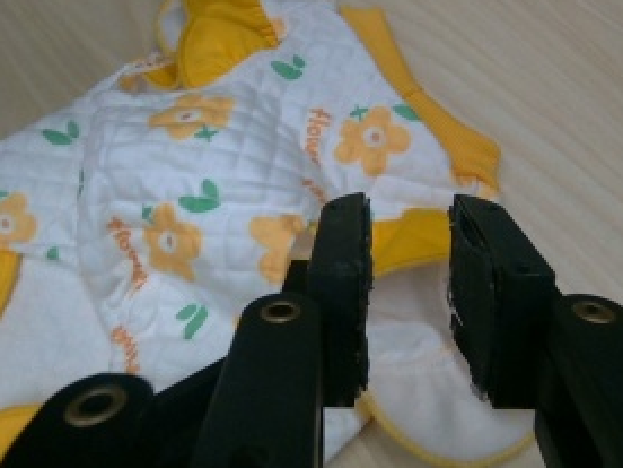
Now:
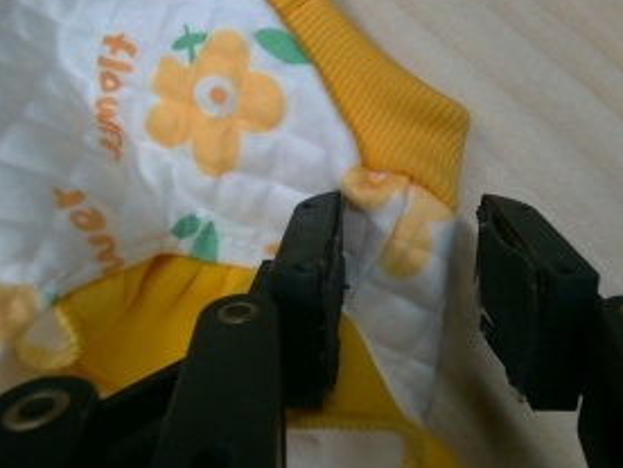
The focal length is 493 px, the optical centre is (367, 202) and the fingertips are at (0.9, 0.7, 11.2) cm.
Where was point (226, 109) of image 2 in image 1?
[379, 143]
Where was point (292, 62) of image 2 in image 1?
[412, 119]
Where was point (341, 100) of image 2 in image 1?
[440, 138]
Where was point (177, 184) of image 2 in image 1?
[349, 182]
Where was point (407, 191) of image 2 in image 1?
[477, 182]
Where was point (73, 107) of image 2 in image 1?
[291, 142]
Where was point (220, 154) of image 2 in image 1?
[375, 166]
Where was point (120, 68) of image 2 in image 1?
[321, 124]
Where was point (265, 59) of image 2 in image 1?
[398, 119]
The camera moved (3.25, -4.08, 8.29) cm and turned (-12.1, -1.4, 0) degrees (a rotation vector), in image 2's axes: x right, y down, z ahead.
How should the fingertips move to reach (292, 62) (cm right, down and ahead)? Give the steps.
In image 1: (412, 119)
Lens distortion: small
Corrected for the turn = (412, 119) rotated by (12.1, 1.4, 0) degrees = (427, 6)
Disparity in x = 427 - 292 = 135 px
Pixels from centre = 427 - 367 = 60 px
Depth = (focal length · move right - pixels from centre · move ahead) / disparity = (493 · 3.25 - 60 · 8.29) / 135 = (1602.25 - 497.4) / 135 = 1104.85 / 135 = 8.2 cm
Right of the camera = (x - centre x) · depth / focal length = (292 - 367) · 8.2 / 493 = -1.2 cm
Down from the camera = (y - centre y) · depth / focal length = (62 - 202) · 8.2 / 493 = -2.3 cm
Offset = (right, down, depth) - fingertips = (-1.2, -2.3, 8.2) - (0.9, 0.7, 11.2) = (-2.1, -3.0, -3.0) cm
Between the fingers? no
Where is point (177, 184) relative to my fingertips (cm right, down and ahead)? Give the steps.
In image 1: (349, 182)
Lens distortion: small
Corrected for the turn = (349, 182) rotated by (12.1, 1.4, 0) degrees = (361, 75)
Disparity in x = 361 - 177 = 184 px
Pixels from centre = 361 - 367 = -6 px
Depth = (focal length · move right - pixels from centre · move ahead) / disparity = (493 · 3.25 - (-6) · 8.29) / 184 = (1602.25 - (-49.74)) / 184 = 1651.99 / 184 = 9.0 cm
Right of the camera = (x - centre x) · depth / focal length = (177 - 367) · 9.0 / 493 = -3.5 cm
Down from the camera = (y - centre y) · depth / focal length = (184 - 202) · 9.0 / 493 = -0.3 cm
Offset = (right, down, depth) - fingertips = (-3.5, -0.3, 9.0) - (0.9, 0.7, 11.2) = (-4.4, -1.0, -2.2) cm
Between the fingers? maybe
